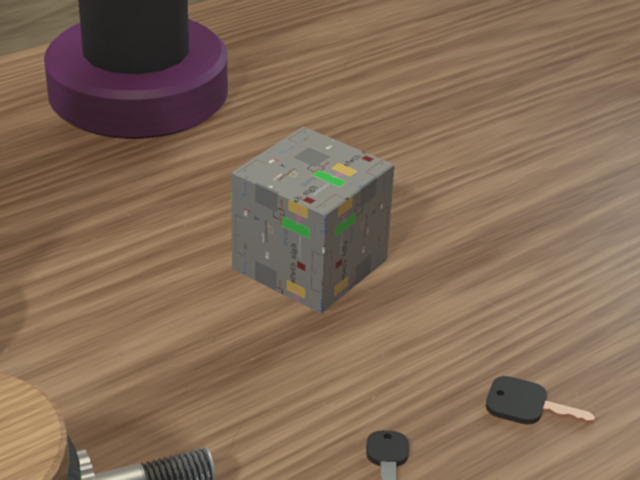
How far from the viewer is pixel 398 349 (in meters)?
0.648

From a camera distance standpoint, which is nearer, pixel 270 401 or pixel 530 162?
pixel 270 401

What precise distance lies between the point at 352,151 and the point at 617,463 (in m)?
0.215

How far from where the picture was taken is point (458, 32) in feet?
3.097

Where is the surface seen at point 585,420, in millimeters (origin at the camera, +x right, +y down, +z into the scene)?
(127, 87, 606)

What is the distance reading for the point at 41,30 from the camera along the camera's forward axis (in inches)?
46.39

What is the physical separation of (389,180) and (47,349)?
0.198 meters

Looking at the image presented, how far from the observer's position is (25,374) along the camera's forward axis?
623 millimetres

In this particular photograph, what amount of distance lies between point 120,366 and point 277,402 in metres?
0.082

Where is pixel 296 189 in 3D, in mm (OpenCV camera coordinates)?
(-12, -26, 648)

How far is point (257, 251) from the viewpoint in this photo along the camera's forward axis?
0.676 meters

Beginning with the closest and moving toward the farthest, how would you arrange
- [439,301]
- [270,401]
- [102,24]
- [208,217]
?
[270,401] → [439,301] → [208,217] → [102,24]

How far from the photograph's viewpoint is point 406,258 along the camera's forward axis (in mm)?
711

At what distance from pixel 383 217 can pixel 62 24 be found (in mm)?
606

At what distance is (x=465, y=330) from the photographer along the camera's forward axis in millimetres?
662

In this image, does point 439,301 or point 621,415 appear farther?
point 439,301

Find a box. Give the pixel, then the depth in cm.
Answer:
(311, 217), 63.8 cm

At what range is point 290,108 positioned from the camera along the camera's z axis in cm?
84.4
